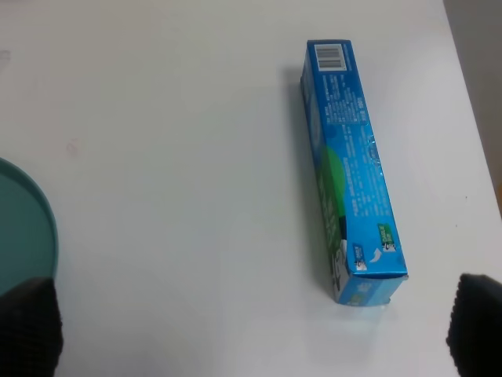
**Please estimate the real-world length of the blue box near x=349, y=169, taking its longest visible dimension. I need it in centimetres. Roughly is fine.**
24

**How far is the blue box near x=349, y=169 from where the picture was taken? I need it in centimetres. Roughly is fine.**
38

